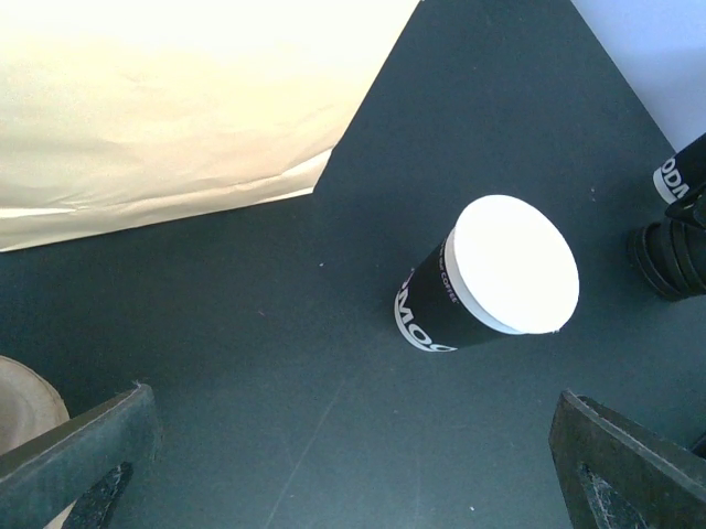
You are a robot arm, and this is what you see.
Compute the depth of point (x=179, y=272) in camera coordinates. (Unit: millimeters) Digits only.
288
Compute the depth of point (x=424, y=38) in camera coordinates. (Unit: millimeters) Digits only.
490
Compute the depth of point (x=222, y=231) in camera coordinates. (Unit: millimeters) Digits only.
311
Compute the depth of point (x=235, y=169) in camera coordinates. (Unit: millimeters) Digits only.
251
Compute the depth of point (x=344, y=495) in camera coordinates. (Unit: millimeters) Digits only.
272
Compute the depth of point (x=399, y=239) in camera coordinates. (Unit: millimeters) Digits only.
366
